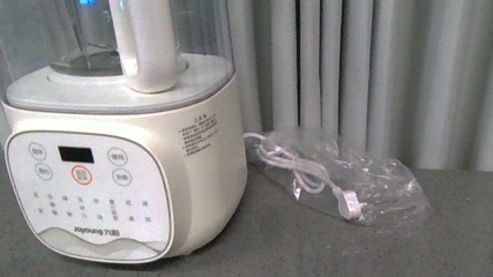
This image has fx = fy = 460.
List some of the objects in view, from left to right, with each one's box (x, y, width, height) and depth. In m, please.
- white power cord: [244, 133, 119, 87]; 0.596 m
- clear plastic bag: [245, 128, 187, 104]; 0.593 m

